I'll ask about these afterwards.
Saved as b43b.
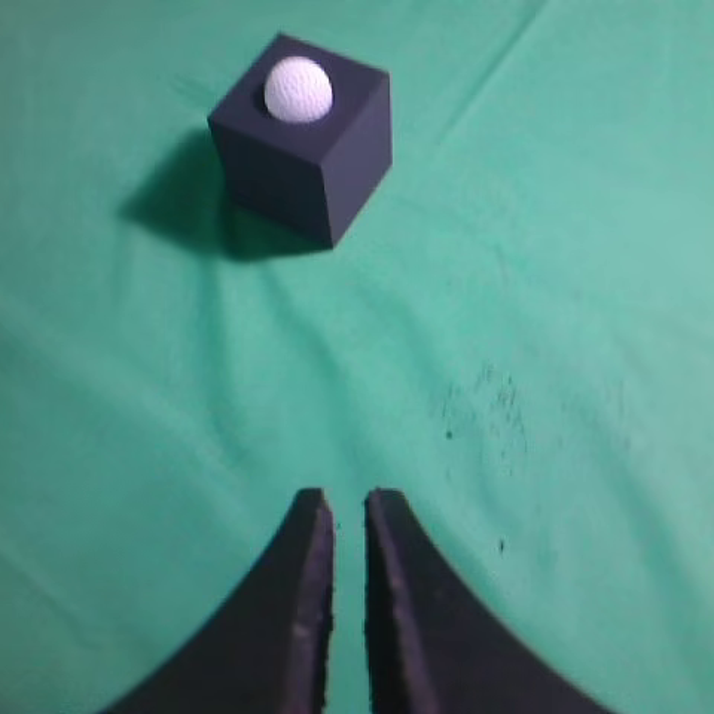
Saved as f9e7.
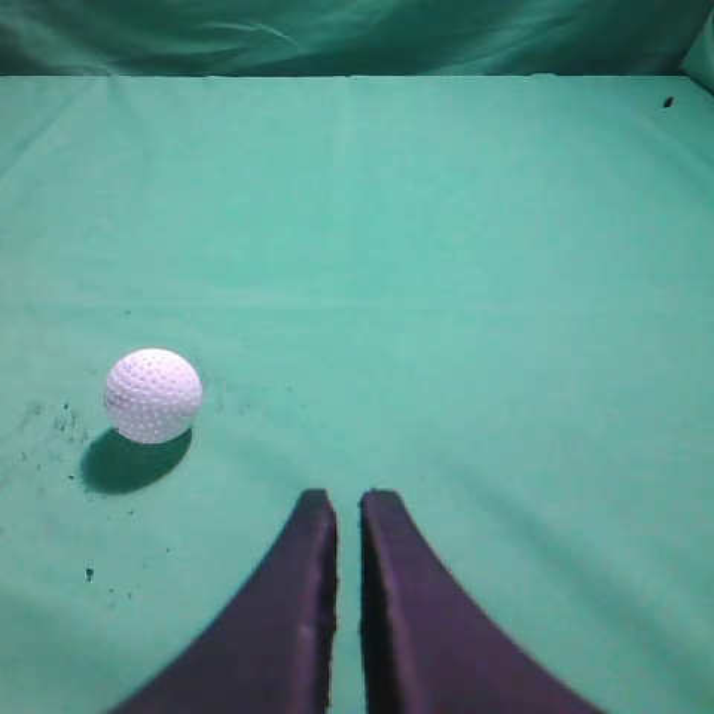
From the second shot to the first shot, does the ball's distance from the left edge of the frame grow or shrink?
Grow.
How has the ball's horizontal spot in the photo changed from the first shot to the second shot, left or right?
Left.
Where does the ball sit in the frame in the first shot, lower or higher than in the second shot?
Higher.
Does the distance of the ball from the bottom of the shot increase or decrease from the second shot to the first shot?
Increase.
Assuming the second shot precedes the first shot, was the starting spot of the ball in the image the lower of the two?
Yes.
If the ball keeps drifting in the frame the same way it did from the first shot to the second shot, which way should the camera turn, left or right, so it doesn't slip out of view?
Left.
